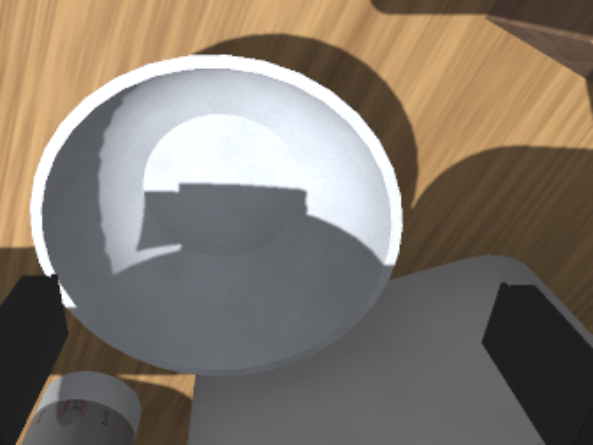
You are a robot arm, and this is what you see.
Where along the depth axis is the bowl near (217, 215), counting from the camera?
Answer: approximately 164 millimetres
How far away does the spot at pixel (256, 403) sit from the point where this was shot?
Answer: approximately 158 millimetres
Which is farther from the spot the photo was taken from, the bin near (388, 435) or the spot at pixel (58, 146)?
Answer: the bin near (388, 435)
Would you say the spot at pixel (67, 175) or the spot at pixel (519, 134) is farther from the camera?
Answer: the spot at pixel (519, 134)
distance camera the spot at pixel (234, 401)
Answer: approximately 161 millimetres
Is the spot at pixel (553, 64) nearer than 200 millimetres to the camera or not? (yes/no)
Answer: yes
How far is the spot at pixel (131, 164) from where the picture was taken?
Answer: approximately 147 millimetres
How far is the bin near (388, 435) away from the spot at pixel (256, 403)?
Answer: approximately 44 millimetres
